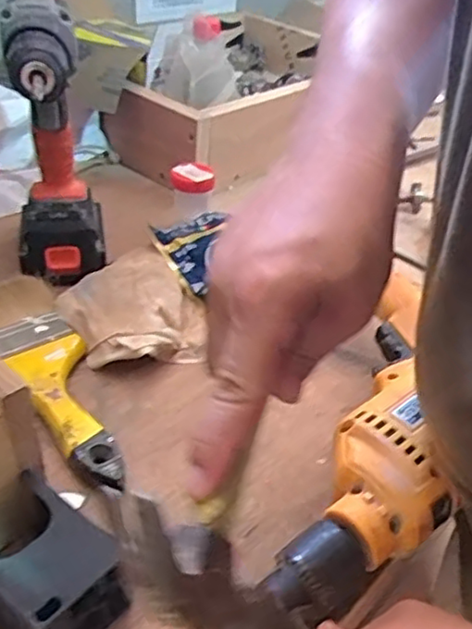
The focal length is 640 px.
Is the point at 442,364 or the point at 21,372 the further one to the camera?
the point at 21,372

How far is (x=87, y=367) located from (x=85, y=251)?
0.140 metres

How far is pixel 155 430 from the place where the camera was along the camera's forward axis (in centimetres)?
45.7

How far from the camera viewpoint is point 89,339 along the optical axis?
1.675 ft

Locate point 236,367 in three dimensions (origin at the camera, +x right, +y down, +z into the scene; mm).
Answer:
(0, 22, 259)

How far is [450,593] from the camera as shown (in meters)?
0.467

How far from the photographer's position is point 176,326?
1.728 ft

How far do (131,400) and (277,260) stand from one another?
0.260 metres

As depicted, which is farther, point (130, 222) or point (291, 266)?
point (130, 222)

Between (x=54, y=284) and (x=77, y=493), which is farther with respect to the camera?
(x=54, y=284)

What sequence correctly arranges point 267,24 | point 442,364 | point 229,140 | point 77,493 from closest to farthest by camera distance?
1. point 442,364
2. point 77,493
3. point 229,140
4. point 267,24

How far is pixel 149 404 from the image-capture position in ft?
1.570

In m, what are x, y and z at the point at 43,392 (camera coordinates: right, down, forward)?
(-0.136, 0.056, 0.460)

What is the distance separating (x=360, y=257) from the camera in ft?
0.851

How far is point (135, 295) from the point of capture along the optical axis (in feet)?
1.751

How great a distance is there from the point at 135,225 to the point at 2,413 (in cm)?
35.0

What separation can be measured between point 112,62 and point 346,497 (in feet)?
1.828

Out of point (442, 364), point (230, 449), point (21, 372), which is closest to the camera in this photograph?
point (230, 449)

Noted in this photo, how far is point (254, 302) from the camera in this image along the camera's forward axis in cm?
25.6

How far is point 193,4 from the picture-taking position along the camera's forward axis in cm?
102.3

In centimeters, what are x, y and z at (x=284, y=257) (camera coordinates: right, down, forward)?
(2.0, -2.3, 25.8)

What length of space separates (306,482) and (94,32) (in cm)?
66.3

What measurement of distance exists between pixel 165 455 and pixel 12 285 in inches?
8.52
